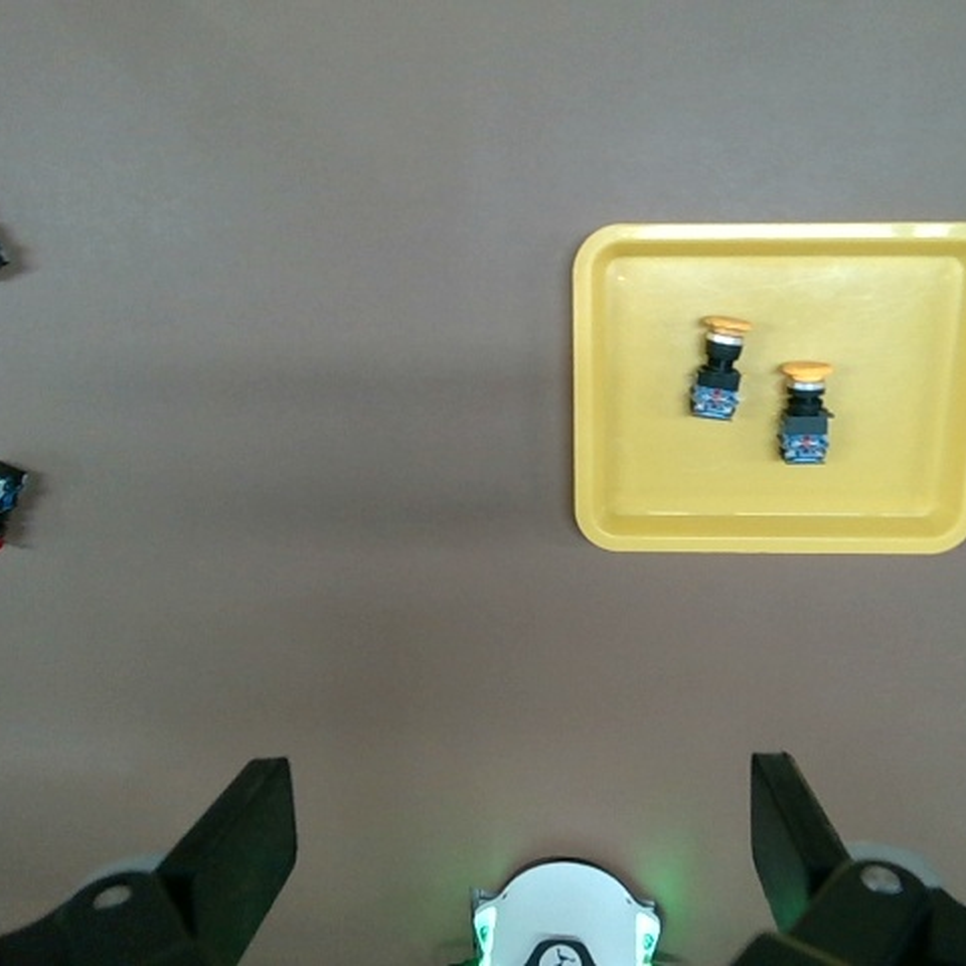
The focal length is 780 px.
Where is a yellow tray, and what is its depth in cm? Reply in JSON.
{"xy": [898, 302], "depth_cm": 62.3}
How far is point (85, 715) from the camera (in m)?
0.760
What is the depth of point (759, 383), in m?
0.645
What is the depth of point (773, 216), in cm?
60.8
